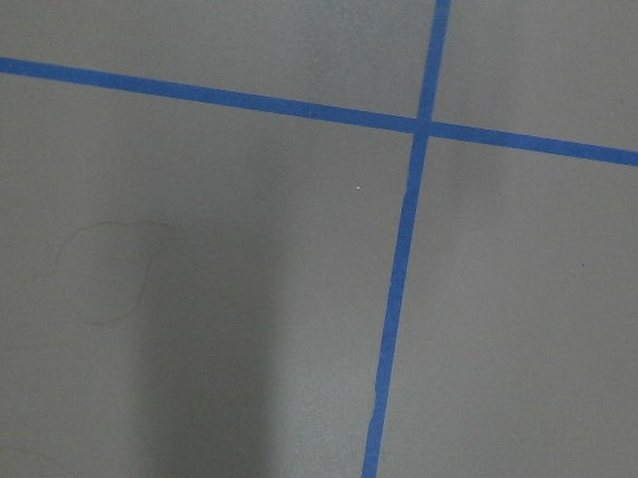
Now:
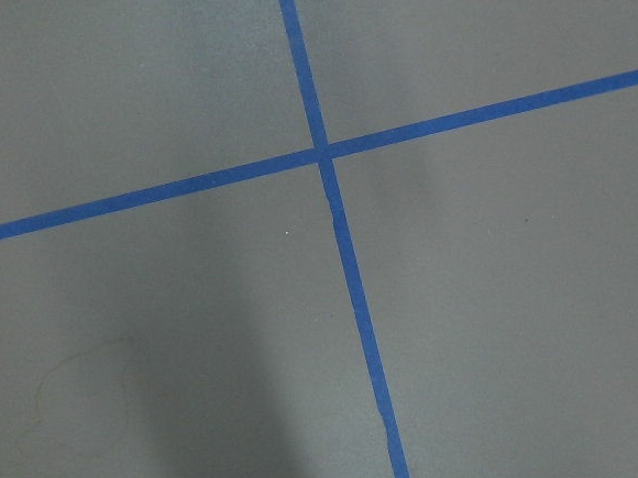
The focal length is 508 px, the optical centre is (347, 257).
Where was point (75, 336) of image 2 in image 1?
[122, 203]
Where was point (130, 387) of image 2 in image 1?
[154, 271]
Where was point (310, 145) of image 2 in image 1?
[414, 115]
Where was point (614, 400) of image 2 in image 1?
[592, 463]
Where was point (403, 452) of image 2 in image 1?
[381, 433]
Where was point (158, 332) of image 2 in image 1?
[202, 231]
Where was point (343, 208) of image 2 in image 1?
[420, 186]
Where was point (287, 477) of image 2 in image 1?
[266, 413]
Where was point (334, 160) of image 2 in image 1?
[430, 138]
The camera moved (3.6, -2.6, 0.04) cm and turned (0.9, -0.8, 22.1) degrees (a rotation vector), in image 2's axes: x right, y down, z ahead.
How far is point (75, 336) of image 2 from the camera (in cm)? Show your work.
Same point in image 1: (122, 203)
Lens distortion: small
Corrected for the turn = (122, 203) rotated by (-0.9, 0.8, -22.1) degrees = (128, 298)
Parallax in x = 128 - 75 = 53 px
Pixels from centre = 128 - 347 = -219 px
Depth = (focal length * move right - pixels from centre * move ahead) / parallax = (508 * 3.6 - (-219) * 0.04) / 53 = (1828.8 - (-8.76)) / 53 = 1837.56 / 53 = 34.7 cm
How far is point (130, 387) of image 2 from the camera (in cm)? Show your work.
Same point in image 1: (154, 271)
Lens distortion: small
Corrected for the turn = (154, 271) rotated by (-0.9, 0.8, -22.1) degrees = (182, 349)
Parallax in x = 182 - 130 = 52 px
Pixels from centre = 182 - 347 = -165 px
Depth = (focal length * move right - pixels from centre * move ahead) / parallax = (508 * 3.6 - (-165) * 0.04) / 52 = (1828.8 - (-6.6)) / 52 = 1835.4 / 52 = 35.3 cm
